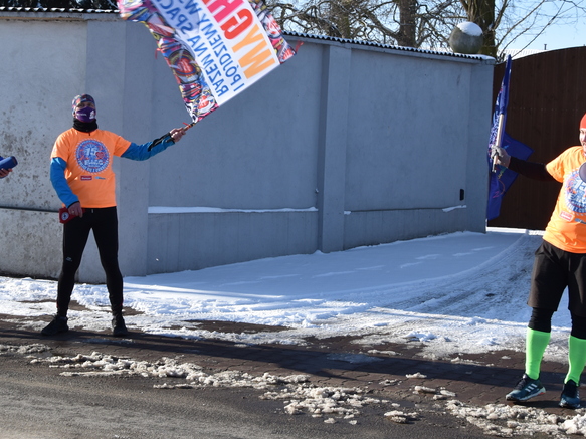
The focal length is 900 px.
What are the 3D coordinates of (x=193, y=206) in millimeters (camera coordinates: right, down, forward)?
(-1078, -142, 9756)

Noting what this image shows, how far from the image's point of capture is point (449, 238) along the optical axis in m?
12.9

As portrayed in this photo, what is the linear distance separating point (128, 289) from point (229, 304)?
1.12 meters

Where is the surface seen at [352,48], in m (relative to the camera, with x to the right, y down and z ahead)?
(0.75, -2.16, 11.36)

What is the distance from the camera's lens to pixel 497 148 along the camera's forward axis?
5687mm

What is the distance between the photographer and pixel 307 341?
6.90 m

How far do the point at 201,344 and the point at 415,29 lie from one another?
16.3 meters

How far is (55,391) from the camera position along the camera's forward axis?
5300 mm

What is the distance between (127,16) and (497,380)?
11.6 feet

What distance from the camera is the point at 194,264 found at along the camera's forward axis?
978 cm

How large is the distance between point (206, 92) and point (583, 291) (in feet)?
9.43

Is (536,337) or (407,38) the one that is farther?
(407,38)

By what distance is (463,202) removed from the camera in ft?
44.2

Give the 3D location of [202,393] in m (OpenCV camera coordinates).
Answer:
(-0.54, 1.03, 5.40)

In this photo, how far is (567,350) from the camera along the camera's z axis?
682 centimetres

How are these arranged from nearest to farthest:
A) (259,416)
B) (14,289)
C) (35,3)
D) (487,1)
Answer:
(259,416), (14,289), (487,1), (35,3)

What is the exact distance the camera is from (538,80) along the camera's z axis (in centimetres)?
1340

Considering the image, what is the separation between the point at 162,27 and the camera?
638 cm

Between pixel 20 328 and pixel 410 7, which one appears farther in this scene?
pixel 410 7

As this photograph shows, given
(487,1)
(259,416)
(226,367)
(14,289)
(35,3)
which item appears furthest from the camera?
(35,3)

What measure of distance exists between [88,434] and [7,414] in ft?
1.88

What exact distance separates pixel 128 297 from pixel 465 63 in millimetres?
6991

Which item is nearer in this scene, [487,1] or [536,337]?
[536,337]
